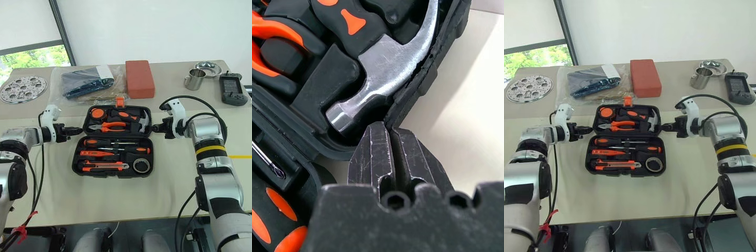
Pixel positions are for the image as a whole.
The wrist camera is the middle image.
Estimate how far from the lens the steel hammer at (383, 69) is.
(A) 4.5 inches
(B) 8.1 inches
A
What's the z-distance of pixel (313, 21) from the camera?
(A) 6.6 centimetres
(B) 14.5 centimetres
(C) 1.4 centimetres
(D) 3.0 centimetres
B
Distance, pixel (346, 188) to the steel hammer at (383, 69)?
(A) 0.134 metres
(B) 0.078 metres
B
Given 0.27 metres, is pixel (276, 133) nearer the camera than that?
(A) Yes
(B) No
A
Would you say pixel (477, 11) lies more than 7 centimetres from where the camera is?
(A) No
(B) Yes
B
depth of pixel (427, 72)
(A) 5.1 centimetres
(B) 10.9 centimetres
B
